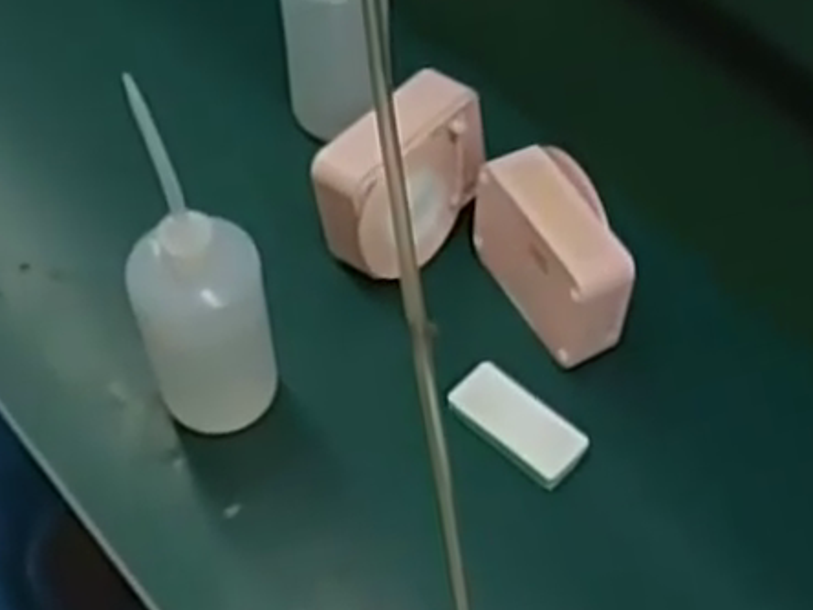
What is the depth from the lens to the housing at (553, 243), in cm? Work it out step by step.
Edge pixels: (497, 157), (605, 352)
Physical size parallel to the image plane: about 15.3 cm
Apparent size = sqrt((605 - 497)^2 + (352 - 157)^2) = 223 px
Focal length: about 1260 px
Distance = focal length * physical size / apparent size = 1260 * 15.3 / 223 = 86.4 cm
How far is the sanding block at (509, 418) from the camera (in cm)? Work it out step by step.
Edge pixels: (463, 377), (574, 469)
Physical size parallel to the image plane: about 9.5 cm
Apparent size = sqrt((574 - 463)^2 + (469 - 377)^2) = 144 px
Distance = focal length * physical size / apparent size = 1260 * 9.5 / 144 = 83.1 cm
